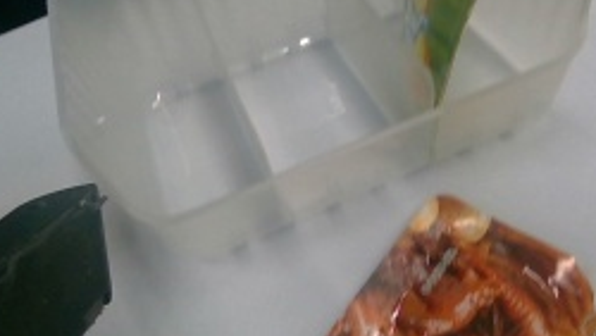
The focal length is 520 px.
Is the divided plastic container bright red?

No, it's clear or whitish.

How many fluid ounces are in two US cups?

There are 16 US fluid ounces in two US cups.

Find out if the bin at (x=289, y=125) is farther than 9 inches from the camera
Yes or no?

Yes.

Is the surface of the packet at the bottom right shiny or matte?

Shiny

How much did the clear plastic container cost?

Can't tell from the photo.

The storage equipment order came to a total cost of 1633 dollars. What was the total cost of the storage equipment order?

The order cost 1633 dollars in total.

